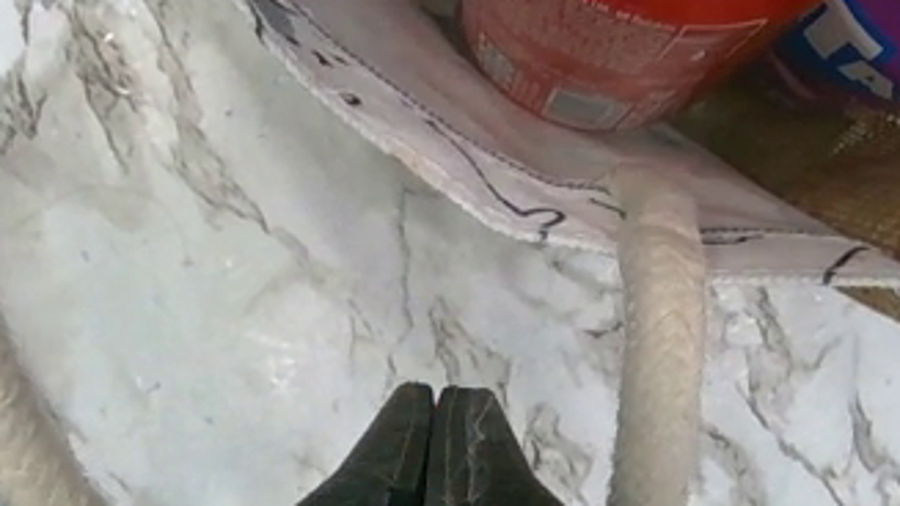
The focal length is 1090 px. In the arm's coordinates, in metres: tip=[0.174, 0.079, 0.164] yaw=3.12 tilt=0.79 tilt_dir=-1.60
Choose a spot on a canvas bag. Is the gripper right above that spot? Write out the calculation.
Canvas bag: at (890, 210)
Spot straight below the gripper: (451, 288)
Offset right in the picture ≈ 0.079 m
Offset up in the picture ≈ 0.025 m
Picture right, in the arm's axes = (cos(yaw), sin(yaw)) = (cos(3.12), sin(3.12)) = (-1.000, 0.022)
Picture up, in the arm's axes = (-sin(yaw), cos(yaw)) = (-0.022, -1.000)
Move = offset right × picture right + offset up × picture up = 0.079 × (-1.000, 0.022) + 0.025 × (-0.022, -1.000) = (-0.080, -0.023) m
Goal = tip + move = (0.174, 0.079) + (-0.080, -0.023) = (0.094, 0.056) m
Length of the move = √((-0.080)² + (-0.023)²) = 0.083 m
Lined up (within 0.02 m)? 0.083 ≥ 0.02, so no
